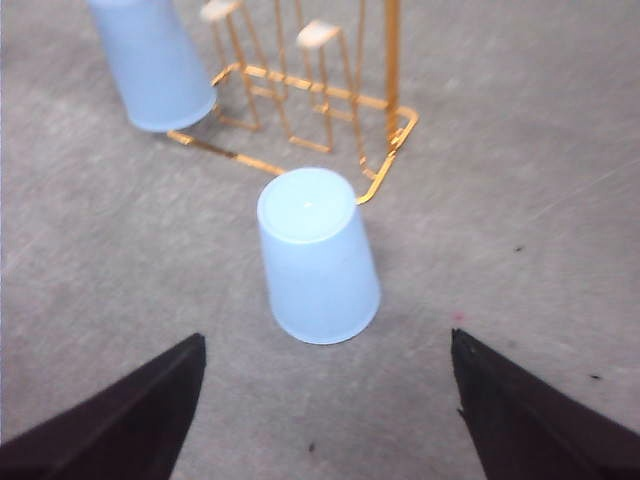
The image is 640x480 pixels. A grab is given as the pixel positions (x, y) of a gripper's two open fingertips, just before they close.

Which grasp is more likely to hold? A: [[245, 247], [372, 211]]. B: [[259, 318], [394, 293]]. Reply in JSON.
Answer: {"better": "A", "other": "misses"}

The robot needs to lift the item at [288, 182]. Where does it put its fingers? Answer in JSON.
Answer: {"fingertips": [[245, 258], [379, 230]]}

